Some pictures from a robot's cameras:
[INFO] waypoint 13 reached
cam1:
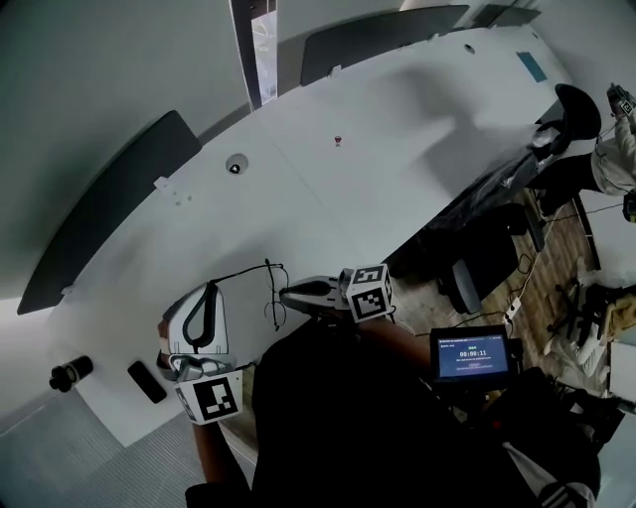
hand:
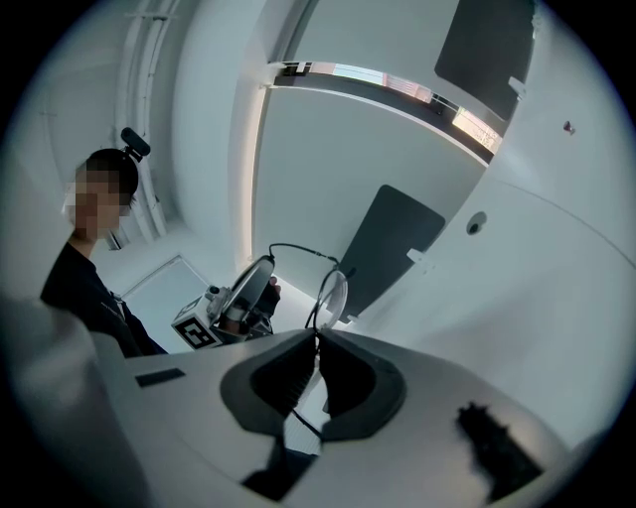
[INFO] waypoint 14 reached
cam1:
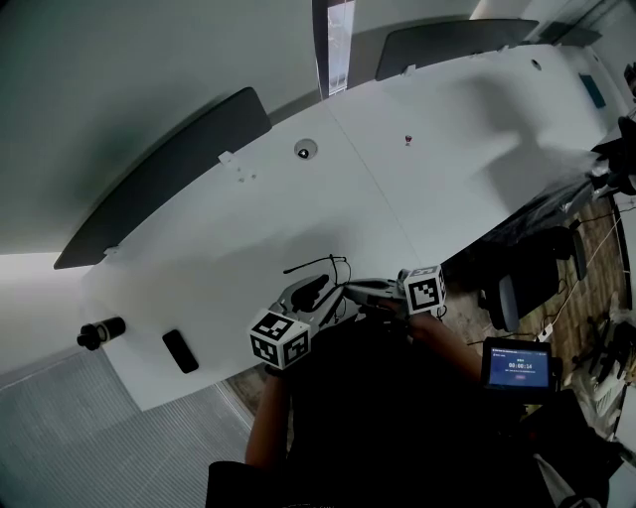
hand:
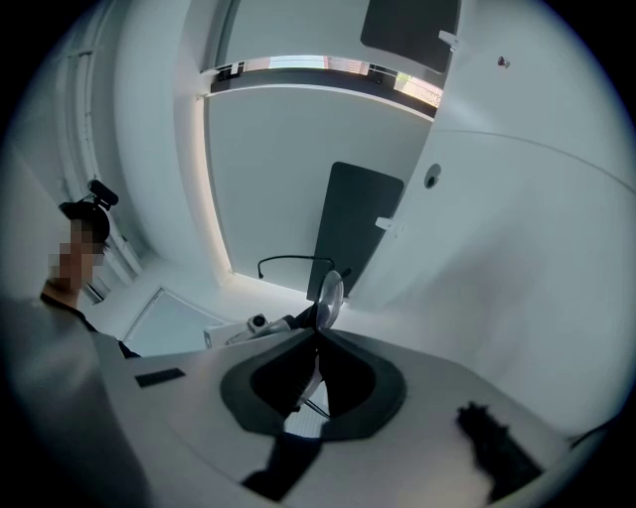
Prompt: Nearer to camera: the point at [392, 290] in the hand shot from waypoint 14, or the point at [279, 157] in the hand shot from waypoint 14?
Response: The point at [392, 290] in the hand shot from waypoint 14.

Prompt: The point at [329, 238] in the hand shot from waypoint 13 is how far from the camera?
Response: 80.5 cm.

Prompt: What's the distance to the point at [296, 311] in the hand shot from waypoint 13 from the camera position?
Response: 105.7 cm.

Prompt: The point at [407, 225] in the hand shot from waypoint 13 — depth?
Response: 45.1 cm.

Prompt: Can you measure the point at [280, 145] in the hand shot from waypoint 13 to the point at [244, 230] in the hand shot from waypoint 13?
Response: 61.1 cm.

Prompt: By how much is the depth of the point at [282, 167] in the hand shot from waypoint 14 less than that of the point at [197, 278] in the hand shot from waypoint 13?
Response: 43.5 cm.

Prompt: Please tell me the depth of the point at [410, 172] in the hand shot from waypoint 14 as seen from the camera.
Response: 49.2 cm.

